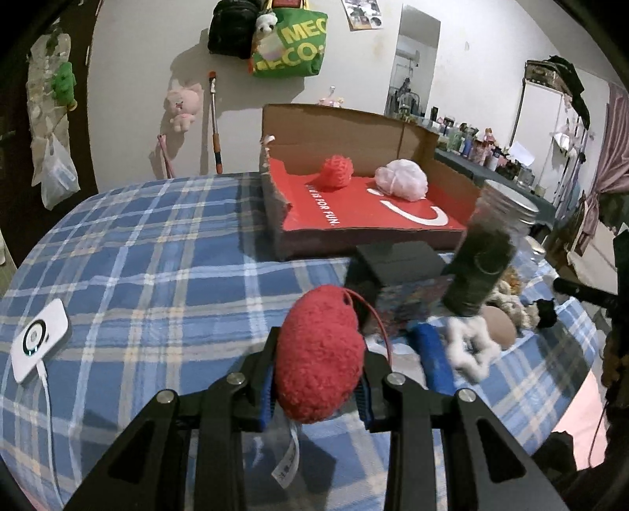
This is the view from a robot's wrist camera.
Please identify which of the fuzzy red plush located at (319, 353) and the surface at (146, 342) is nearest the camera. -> fuzzy red plush located at (319, 353)
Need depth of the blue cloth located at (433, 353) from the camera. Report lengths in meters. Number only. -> 0.156
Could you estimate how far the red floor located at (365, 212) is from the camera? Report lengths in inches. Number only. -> 13.2
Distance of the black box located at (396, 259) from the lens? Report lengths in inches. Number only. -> 5.9
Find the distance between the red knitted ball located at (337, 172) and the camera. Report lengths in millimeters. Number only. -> 353
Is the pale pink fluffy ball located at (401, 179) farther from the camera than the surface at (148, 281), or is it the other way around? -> pale pink fluffy ball located at (401, 179)
